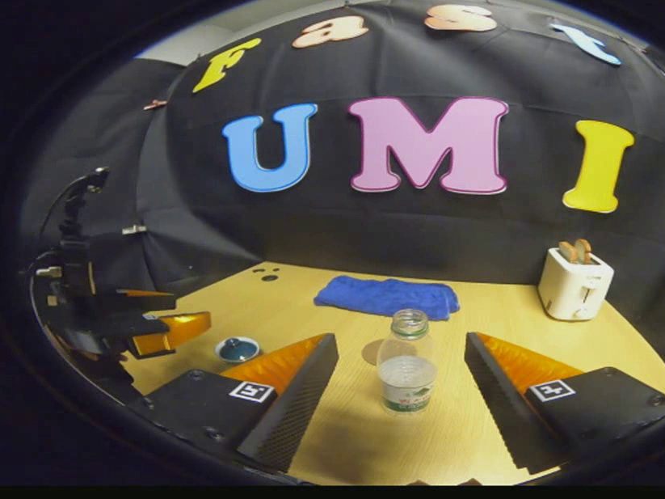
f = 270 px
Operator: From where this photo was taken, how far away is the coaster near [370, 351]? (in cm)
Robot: 45.9 cm.
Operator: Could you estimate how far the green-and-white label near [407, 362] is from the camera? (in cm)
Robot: 23.5 cm.
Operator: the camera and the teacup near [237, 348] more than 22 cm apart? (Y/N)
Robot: Y.
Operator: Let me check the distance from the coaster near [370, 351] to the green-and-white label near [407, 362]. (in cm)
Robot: 24.1 cm.
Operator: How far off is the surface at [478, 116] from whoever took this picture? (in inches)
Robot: 19.0 in.
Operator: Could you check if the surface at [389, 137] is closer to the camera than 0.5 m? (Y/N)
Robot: N.
